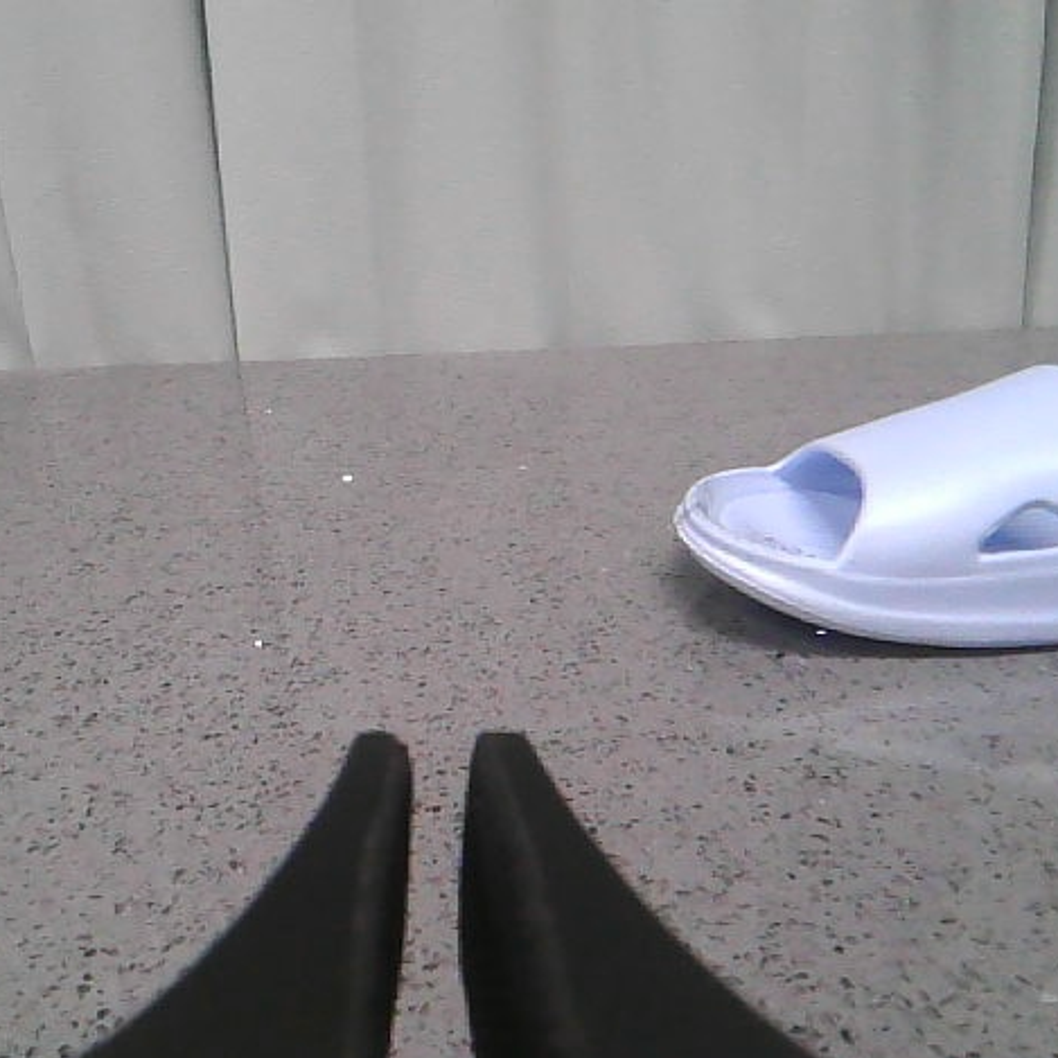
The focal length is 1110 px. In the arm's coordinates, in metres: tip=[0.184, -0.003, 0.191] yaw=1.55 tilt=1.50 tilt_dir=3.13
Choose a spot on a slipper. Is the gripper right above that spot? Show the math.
Slipper: at (948, 508)
Where the gripper would land: below the picture
Error right in the picture: about 0.136 m
Error up in the picture: about 0.181 m
Picture right, in the arm's axes = (cos(yaw), sin(yaw)) = (cos(1.55), sin(1.55)) = (0.021, 1.000)
Picture up, in the arm's axes = (-sin(yaw), cos(yaw)) = (-1.000, 0.021)
Move = error right * picture right + error up * picture up = 0.136 * (0.021, 1.000) + 0.181 * (-1.000, 0.021) = (-0.178, 0.140) m
New position = tip + move = (0.184, -0.003) + (-0.178, 0.140) = (0.006, 0.137) m
Distance to move = sqrt((-0.178)^2 + 0.140^2) = 0.226 m
Lined up (within 0.02 m)? 0.226 >= 0.02, so no
